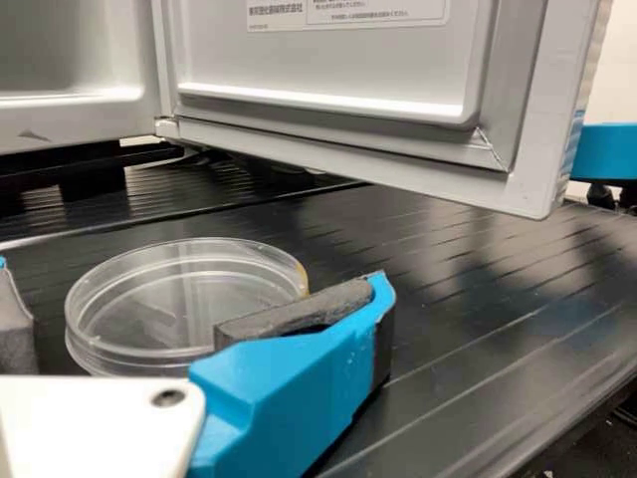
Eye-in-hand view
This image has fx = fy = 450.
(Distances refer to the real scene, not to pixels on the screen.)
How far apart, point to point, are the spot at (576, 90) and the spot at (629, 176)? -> 11.5 cm
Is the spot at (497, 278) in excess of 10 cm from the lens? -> Yes
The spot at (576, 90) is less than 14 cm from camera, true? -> No
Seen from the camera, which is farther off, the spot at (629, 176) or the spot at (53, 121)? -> The spot at (53, 121)
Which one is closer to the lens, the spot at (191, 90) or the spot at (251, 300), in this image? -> The spot at (251, 300)
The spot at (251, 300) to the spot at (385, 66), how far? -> 13.8 cm
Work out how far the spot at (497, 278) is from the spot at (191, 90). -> 26.1 cm
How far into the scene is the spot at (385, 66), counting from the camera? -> 23.4 cm
